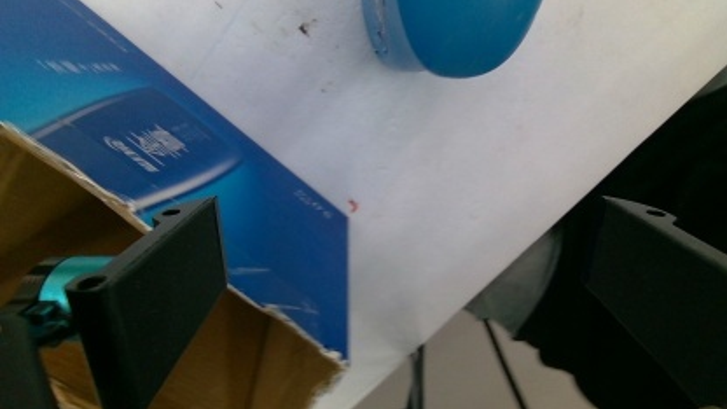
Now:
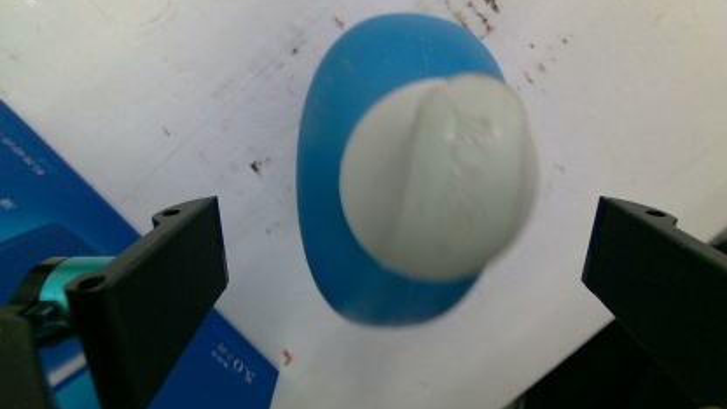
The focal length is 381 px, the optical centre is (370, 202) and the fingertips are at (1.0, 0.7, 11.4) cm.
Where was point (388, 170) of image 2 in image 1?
out of view
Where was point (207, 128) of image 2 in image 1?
out of view
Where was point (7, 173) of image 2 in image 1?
[102, 49]
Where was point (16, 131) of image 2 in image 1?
[93, 18]
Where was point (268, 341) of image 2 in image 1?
[335, 192]
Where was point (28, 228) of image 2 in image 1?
[128, 87]
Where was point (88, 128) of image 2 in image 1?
[148, 11]
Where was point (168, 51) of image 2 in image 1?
out of view
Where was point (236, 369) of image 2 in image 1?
[316, 208]
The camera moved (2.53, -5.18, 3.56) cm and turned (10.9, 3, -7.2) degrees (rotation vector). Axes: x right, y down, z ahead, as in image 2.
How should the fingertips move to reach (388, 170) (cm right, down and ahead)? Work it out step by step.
In image 1: out of view, so can't triangulate
Depth by eye ≈ 11.1 cm
Right of the camera = (x − centre x) × depth / focal length = (388 − 370) × 11.1 / 381 = 0.5 cm
Down from the camera = (y − centre y) × depth / focal length = (170 − 202) × 11.1 / 381 = -0.9 cm
From the fingertips = (right, down, depth) − fingertips = (0.5, -0.9, 11.1) − (1.0, 0.7, 11.4) = (-0.5, -1.6, -0.3) cm
Between the fingers? maybe
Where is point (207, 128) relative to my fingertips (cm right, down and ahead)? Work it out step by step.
In image 1: out of view, so can't triangulate
Depth by eye ≈ 23.5 cm
Right of the camera ≈ -10.2 cm
Down from the camera ≈ -4.6 cm
From the fingertips = (right, down, depth) − fingertips = (-10.2, -4.6, 23.5) − (1.0, 0.7, 11.4) = (-11.2, -5.3, 12.1) cm
Between the fingers? no
